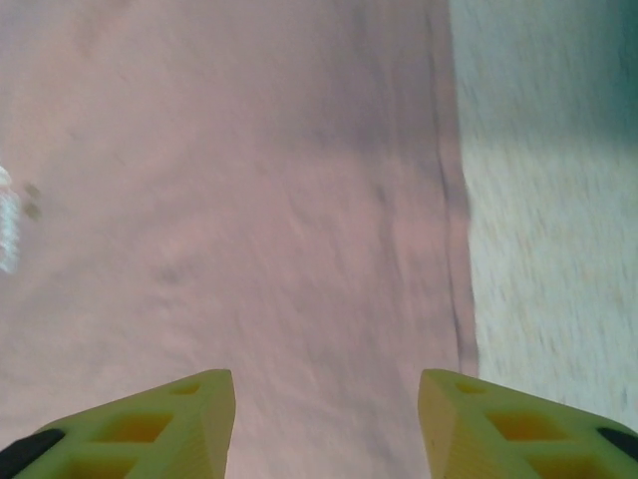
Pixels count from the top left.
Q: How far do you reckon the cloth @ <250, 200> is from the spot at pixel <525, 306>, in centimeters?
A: 18 centimeters
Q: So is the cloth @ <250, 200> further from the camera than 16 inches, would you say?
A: No
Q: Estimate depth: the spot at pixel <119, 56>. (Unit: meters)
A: 0.26 meters
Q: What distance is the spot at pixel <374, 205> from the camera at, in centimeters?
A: 24 centimeters
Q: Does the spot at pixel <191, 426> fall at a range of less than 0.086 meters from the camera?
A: Yes
